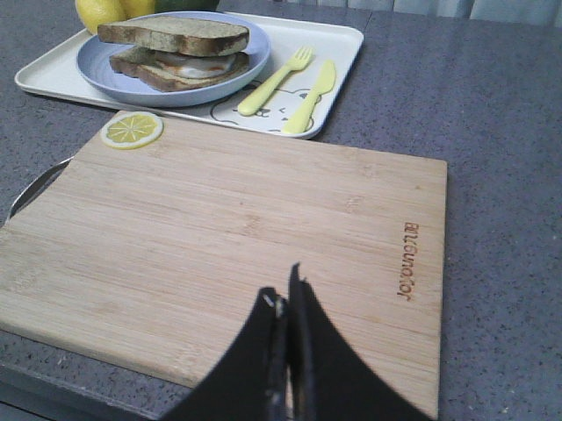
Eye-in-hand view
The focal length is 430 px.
The surface at (478,366) — depth? Reply in plain English.

The camera is separated from the surface at (478,366) by 269 mm.

How much more depth does the surface at (283,27) have than the surface at (312,339)? Reply in plain English.

The distance from the camera to the surface at (283,27) exceeds that to the surface at (312,339) by 542 mm.

Q: distance between the surface at (283,27) and the surface at (76,240)? Reply in plain English.

Measured point to point, the surface at (283,27) and the surface at (76,240) are 439 mm apart.

What's the camera depth reading for the surface at (310,100)? Reply in plain English.

The photo places the surface at (310,100) at a depth of 482 mm.

